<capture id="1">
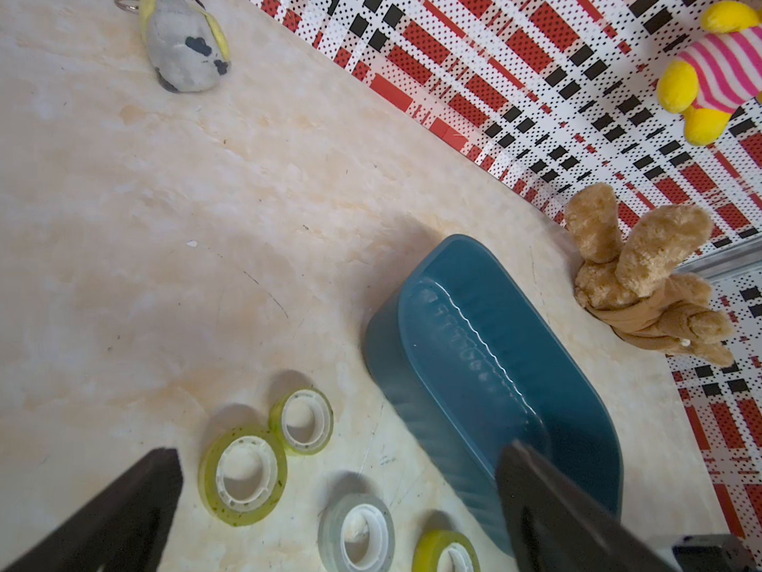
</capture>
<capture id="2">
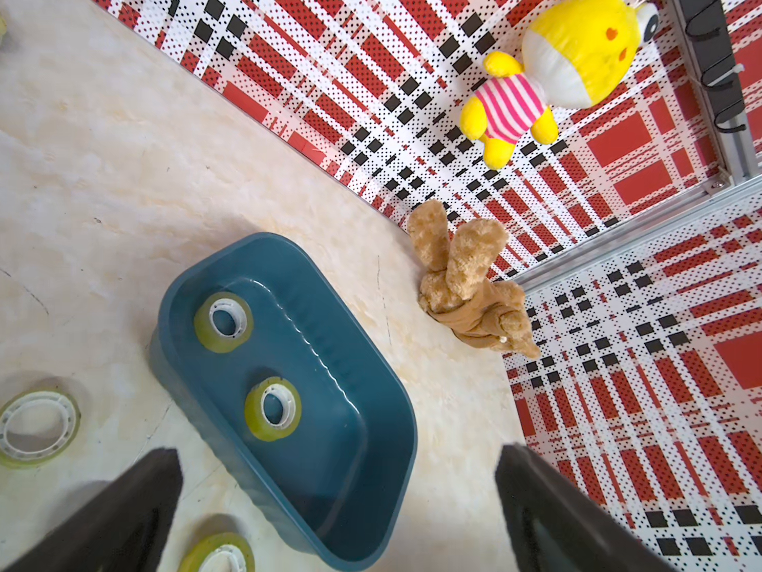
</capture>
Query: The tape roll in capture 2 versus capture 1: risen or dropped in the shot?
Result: risen
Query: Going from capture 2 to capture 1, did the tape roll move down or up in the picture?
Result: down
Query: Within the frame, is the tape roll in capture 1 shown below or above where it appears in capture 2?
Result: below
